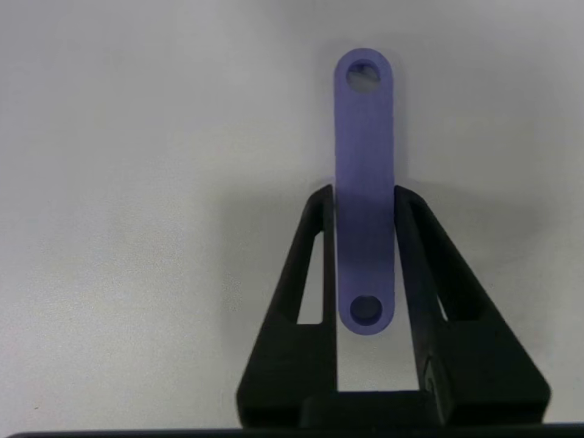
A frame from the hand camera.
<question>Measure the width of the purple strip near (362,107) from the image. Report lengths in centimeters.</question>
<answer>About 1.7 centimeters.</answer>
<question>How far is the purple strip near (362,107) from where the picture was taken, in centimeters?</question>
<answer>I'd estimate 11.4 centimeters.</answer>
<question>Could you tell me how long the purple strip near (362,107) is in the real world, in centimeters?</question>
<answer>I'd guess 8.4 centimeters.</answer>
